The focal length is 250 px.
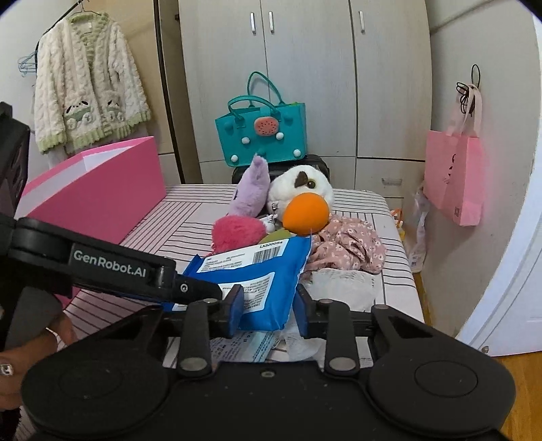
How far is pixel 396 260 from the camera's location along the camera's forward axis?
0.796ft

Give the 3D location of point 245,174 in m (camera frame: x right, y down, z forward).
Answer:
(-0.026, -0.071, 0.288)

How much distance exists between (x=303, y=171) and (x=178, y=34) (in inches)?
52.44

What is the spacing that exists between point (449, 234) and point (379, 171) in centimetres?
42.0

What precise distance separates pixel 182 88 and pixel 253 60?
49.0 cm

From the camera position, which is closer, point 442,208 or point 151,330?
point 151,330

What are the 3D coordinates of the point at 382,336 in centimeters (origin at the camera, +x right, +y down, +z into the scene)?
(3.7, 3.2, 7.0)

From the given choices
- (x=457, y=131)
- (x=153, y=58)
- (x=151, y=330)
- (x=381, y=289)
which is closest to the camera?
(x=151, y=330)

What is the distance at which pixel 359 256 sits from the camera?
0.21 meters

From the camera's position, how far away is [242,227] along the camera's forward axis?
0.815 feet

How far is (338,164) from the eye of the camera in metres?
1.03

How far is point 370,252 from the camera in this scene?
0.22 metres

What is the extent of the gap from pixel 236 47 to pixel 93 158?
0.76 metres

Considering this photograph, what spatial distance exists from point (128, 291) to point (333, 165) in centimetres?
105.7

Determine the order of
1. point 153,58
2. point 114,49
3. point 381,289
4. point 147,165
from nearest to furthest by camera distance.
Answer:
point 381,289, point 147,165, point 114,49, point 153,58

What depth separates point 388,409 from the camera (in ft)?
0.13

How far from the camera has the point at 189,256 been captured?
27.4cm

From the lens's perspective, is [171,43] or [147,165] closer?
[147,165]

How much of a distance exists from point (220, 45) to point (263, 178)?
902 mm

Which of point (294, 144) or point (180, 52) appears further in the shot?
point (180, 52)

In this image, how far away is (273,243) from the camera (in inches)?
7.67

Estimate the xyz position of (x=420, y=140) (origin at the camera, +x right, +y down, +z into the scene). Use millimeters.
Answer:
(671, -414, 902)

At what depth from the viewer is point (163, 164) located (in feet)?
4.14
